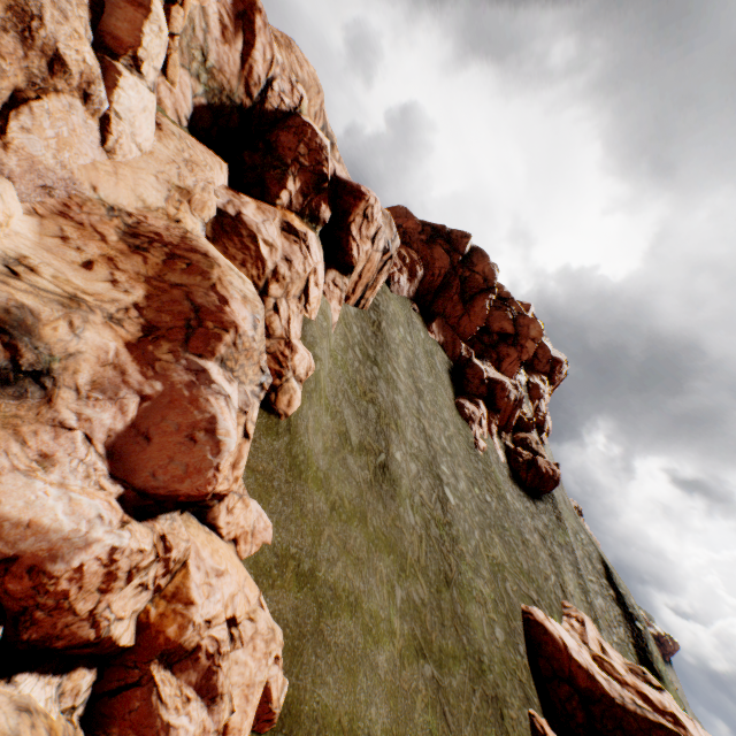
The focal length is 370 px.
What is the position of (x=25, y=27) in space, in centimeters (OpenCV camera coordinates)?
(-638, -636, 686)

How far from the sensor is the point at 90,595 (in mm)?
5781

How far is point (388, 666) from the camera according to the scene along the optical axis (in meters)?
14.8

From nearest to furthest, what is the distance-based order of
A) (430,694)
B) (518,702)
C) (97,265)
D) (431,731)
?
1. (97,265)
2. (431,731)
3. (430,694)
4. (518,702)

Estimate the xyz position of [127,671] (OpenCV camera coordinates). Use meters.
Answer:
(-4.60, 5.78, 7.02)

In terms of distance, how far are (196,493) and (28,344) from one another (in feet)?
12.2

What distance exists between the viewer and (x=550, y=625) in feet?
84.8

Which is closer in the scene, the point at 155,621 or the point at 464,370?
the point at 155,621

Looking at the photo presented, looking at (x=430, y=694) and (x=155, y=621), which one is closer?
(x=155, y=621)

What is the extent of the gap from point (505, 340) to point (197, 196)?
165ft

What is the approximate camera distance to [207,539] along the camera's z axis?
9.09 metres

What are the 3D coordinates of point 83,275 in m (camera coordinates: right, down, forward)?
(-5.60, -1.82, 7.23)

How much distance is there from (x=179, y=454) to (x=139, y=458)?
0.66 m

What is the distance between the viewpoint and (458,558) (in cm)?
2358

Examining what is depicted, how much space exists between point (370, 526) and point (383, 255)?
16218 millimetres

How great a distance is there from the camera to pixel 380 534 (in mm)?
18016

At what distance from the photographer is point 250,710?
361 inches

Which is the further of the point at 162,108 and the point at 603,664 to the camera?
the point at 603,664

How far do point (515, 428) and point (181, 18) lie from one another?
50.8m

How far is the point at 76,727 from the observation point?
21.0 ft

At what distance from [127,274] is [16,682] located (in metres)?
7.15

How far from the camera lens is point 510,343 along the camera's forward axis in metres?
54.4

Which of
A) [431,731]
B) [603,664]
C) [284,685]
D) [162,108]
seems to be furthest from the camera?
[603,664]
